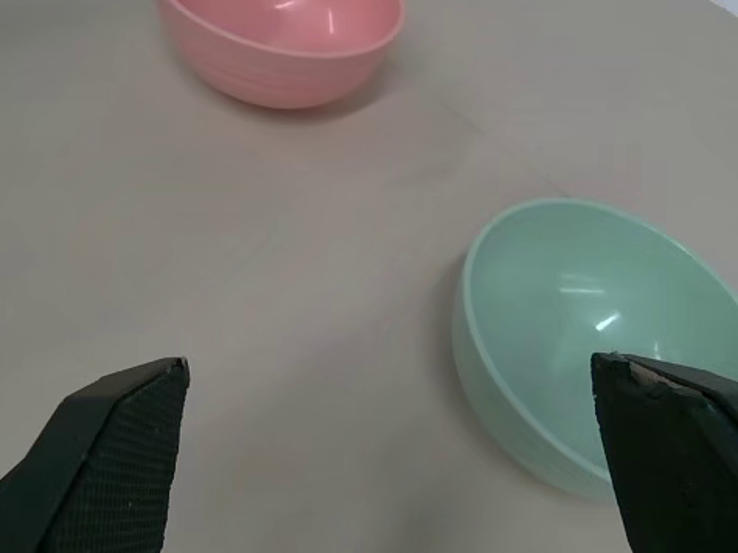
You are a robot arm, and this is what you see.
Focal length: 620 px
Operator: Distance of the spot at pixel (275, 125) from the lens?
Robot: about 0.331 m
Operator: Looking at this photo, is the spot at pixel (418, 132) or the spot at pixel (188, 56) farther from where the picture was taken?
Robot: the spot at pixel (418, 132)
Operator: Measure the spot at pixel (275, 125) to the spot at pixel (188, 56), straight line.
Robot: about 0.055 m
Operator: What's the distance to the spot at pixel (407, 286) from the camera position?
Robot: about 0.292 m
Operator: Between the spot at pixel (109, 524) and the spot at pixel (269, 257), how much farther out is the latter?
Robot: about 0.211 m
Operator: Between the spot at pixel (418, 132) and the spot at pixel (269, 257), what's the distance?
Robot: about 0.139 m
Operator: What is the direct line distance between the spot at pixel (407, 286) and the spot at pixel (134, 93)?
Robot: about 0.171 m
